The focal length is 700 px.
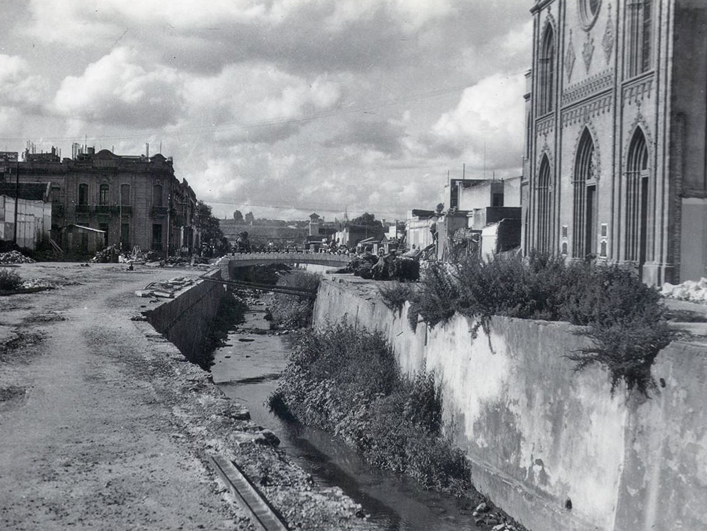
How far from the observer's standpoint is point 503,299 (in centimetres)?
1114

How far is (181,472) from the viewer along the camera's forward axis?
6803mm

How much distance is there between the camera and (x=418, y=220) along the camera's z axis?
5869 centimetres

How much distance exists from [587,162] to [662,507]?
20.0 meters

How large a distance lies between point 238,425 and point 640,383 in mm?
4635

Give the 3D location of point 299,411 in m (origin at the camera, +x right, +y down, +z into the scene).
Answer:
(-1.23, 3.31, 15.81)

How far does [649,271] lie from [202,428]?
15.2 metres

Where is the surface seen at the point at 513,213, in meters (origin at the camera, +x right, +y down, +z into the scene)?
(9.44, -3.03, 40.91)

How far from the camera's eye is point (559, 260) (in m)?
12.0

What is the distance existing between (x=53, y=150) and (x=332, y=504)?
62909 millimetres

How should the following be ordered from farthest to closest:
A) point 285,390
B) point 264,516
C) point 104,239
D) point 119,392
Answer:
point 104,239
point 285,390
point 119,392
point 264,516

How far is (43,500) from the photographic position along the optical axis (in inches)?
235

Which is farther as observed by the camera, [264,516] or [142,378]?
[142,378]

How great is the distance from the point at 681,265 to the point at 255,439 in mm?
14972

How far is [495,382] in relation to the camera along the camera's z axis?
34.9ft

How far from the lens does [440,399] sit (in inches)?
504

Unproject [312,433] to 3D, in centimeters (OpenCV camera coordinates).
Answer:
(-87, 360, 1490)

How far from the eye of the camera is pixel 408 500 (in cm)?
1096

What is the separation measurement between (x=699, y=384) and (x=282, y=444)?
9.29 meters

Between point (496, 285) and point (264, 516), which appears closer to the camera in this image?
point (264, 516)

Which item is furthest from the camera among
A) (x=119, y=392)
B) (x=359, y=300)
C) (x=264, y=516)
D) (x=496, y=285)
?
(x=359, y=300)

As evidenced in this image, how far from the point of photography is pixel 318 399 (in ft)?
51.5
